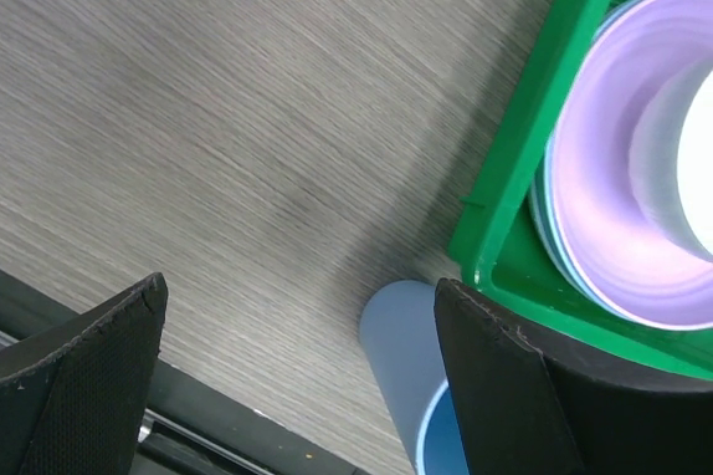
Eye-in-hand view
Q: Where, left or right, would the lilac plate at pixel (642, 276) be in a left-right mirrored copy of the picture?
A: Left
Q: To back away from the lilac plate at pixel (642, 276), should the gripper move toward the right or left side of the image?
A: Left
